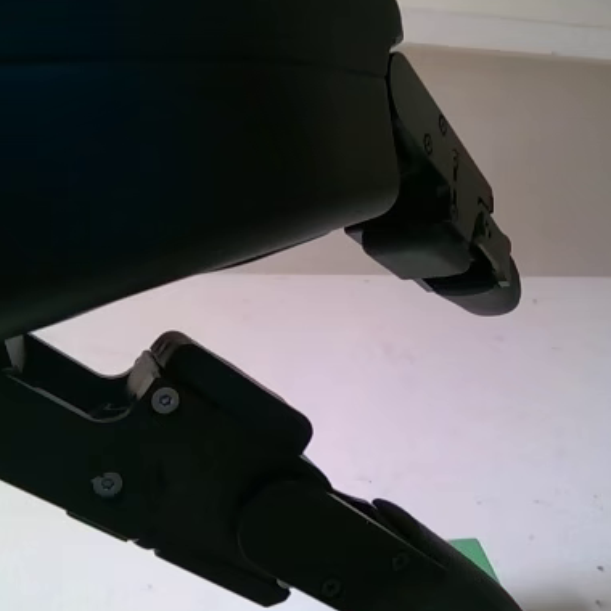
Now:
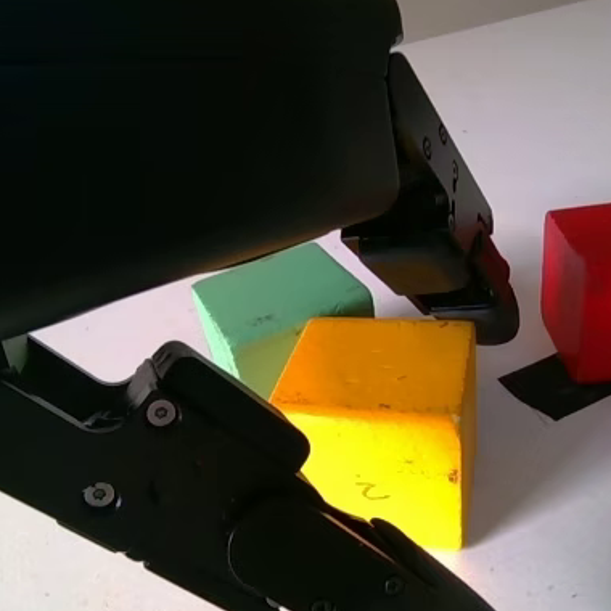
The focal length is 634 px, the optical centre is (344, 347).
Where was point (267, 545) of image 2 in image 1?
on the gripper
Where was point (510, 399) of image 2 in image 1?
out of view
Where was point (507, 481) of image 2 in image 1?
out of view
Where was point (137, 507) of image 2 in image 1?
on the gripper
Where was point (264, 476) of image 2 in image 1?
on the gripper
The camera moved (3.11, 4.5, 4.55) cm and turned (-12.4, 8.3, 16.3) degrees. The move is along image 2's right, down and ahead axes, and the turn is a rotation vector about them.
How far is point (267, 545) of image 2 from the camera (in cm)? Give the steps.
Match in image 1: it moves with the camera, so can't triangulate
Depth by eye ≈ 8.8 cm
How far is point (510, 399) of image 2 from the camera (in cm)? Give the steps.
Match in image 1: out of view, so can't triangulate
Depth by eye ≈ 22.2 cm
